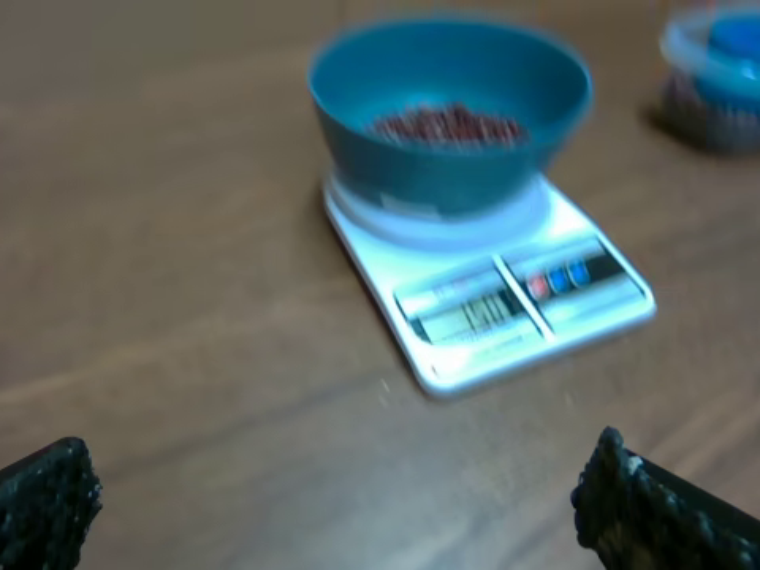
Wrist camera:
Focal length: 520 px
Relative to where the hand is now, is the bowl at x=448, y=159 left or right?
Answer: right
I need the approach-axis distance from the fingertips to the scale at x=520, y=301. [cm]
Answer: 19.6
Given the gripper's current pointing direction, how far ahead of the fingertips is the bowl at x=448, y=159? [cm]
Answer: 19.1
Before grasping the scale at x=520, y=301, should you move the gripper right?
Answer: Yes.
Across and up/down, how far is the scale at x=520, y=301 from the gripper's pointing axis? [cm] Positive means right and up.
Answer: [10.1, -6.8]
